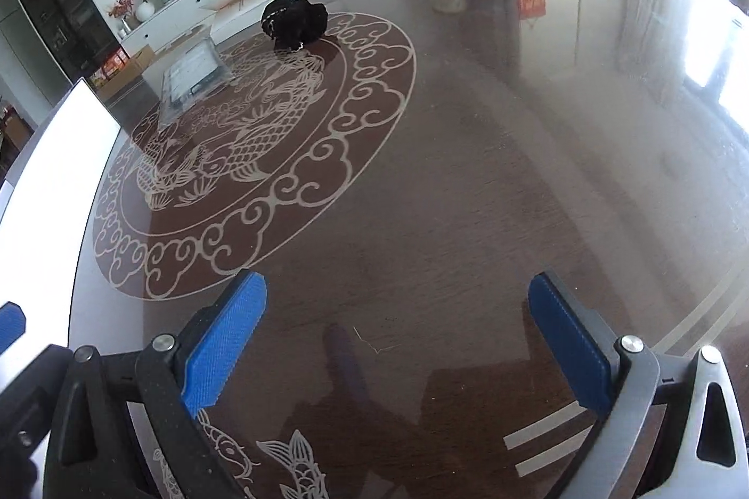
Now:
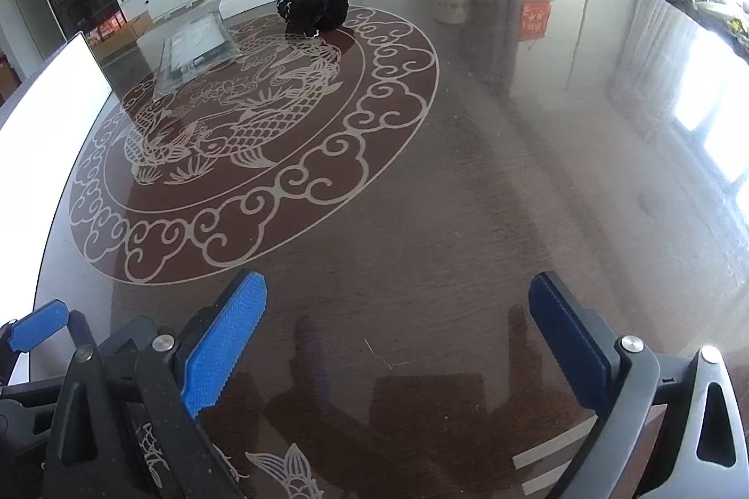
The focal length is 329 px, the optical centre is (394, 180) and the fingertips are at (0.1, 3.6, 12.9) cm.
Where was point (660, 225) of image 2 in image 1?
[681, 186]
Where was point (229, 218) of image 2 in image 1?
[232, 230]
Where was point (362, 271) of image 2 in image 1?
[351, 264]
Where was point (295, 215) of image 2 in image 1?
[289, 219]
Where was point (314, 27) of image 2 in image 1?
[298, 41]
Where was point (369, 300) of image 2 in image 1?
[358, 290]
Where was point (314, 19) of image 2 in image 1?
[296, 33]
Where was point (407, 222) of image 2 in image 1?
[389, 214]
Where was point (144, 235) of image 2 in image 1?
[160, 255]
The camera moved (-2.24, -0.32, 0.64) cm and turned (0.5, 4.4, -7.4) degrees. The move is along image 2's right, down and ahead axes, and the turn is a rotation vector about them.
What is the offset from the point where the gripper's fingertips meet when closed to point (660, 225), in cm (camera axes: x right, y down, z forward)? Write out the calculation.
Match in image 1: (681, 186)
Lens distortion: too large to triangulate
Depth ≈ 13.0 cm
Right of the camera ≈ 14.0 cm
Down from the camera ≈ 2.4 cm
From the fingertips = (right, down, depth) - fingertips = (14.0, 2.4, 13.0) - (0.1, 3.6, 12.9) = (13.9, -1.2, 0.1) cm
Between the fingers? no
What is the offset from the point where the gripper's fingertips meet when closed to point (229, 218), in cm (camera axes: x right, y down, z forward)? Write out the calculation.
Match in image 1: (232, 230)
Lens distortion: too large to triangulate
Depth ≈ 16.0 cm
Right of the camera ≈ -8.9 cm
Down from the camera ≈ 2.1 cm
From the fingertips = (right, down, depth) - fingertips = (-8.9, 2.1, 16.0) - (0.1, 3.6, 12.9) = (-9.0, -1.5, 3.1) cm
Between the fingers? no
